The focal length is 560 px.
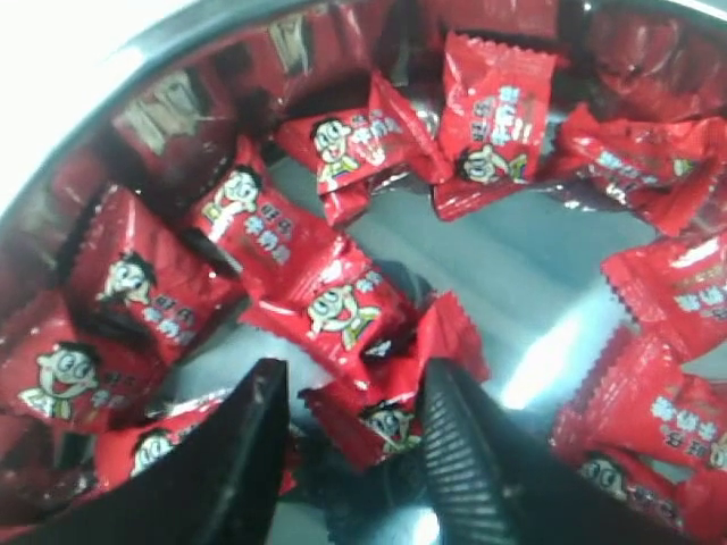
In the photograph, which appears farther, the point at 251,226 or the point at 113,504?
the point at 251,226

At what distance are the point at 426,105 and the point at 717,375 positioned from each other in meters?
0.096

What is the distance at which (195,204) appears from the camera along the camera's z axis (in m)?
0.134

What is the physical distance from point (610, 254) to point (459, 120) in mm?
52

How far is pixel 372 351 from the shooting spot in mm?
124

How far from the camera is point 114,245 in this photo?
0.124m

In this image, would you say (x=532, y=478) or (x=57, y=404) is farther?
(x=57, y=404)

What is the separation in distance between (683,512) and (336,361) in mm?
81

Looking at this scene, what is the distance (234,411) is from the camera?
91mm

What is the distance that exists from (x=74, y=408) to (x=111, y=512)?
0.228 feet

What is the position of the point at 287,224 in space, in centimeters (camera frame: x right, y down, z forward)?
(-1.7, -0.6, 13.3)

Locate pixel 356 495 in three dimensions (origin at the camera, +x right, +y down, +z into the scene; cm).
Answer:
(-0.1, 6.1, 13.9)

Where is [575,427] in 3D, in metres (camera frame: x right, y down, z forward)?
(0.051, 0.043, 0.135)

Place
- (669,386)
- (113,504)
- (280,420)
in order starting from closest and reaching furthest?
(113,504)
(280,420)
(669,386)

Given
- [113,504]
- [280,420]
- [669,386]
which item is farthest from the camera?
[669,386]

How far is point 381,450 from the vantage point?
0.424ft

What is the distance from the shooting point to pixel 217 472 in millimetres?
74

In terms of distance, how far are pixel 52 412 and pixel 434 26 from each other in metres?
0.118

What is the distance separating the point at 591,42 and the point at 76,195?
0.383 feet

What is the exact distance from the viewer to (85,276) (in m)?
0.125

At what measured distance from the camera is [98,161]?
0.384ft

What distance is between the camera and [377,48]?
129 millimetres

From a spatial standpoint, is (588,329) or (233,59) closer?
(233,59)
